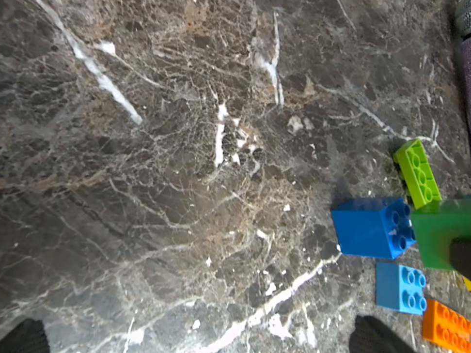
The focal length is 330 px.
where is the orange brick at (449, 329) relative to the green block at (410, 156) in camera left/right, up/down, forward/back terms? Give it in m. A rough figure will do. right: 0.03, down: 0.15, back: 0.01
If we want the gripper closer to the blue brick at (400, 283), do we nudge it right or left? right
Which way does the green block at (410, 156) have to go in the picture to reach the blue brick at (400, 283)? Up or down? down
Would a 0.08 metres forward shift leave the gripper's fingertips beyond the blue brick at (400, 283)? No.
